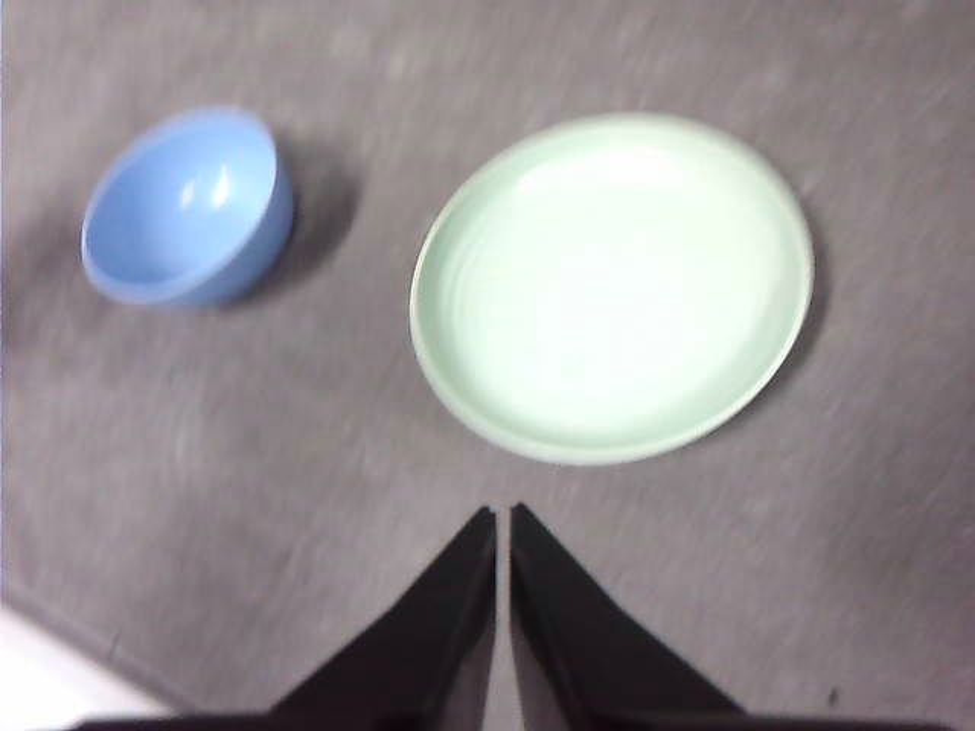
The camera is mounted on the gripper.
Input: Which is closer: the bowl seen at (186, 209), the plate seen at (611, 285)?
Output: The plate.
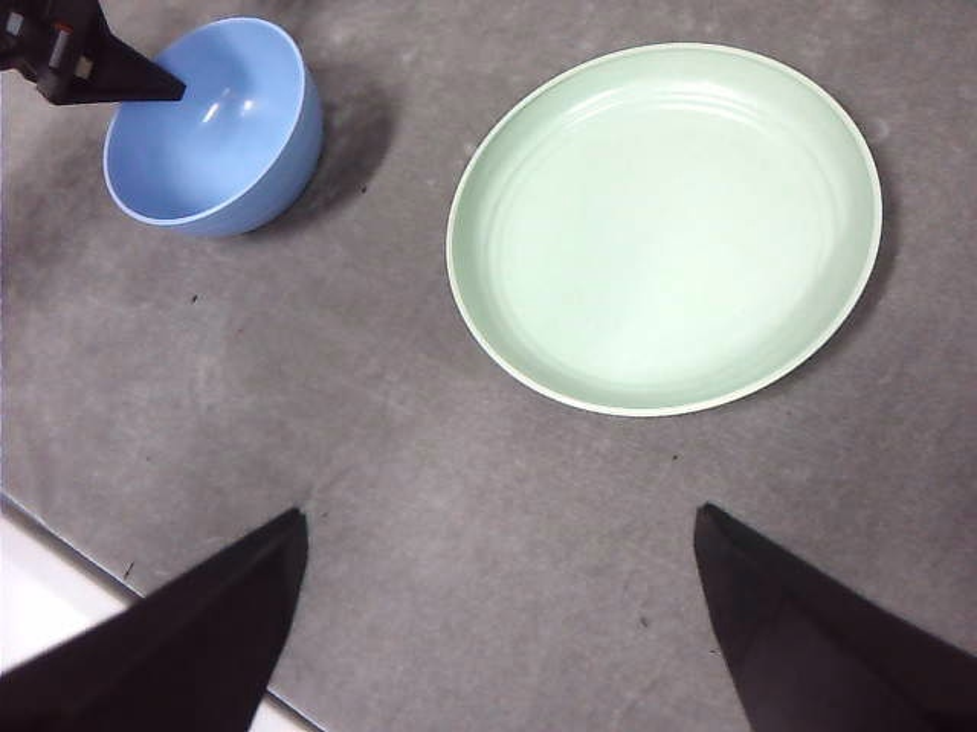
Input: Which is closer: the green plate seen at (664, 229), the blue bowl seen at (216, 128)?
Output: The green plate.
